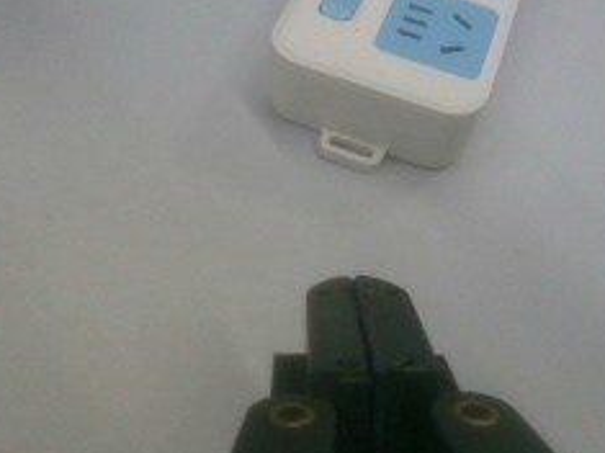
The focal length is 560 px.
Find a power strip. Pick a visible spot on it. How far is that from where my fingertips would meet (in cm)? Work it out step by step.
Where the fingertips would meet: pixel (347, 318), depth ≈ 11.2 cm
Power strip: pixel (390, 42), depth ≈ 17.6 cm
Forward = object depth − fingertip depth = 17.6 − 11.2 = 6.4 cm
Right of the fingertips ≈ 1.9 cm
Down from the fingertips ≈ -8.3 cm
Total distance = √(forward² + right² + down²) = √(6.4² + 1.9² + (-8.3)²) = 10.7 cm
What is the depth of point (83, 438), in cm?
14.9
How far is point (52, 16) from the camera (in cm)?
21.2
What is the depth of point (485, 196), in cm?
19.1
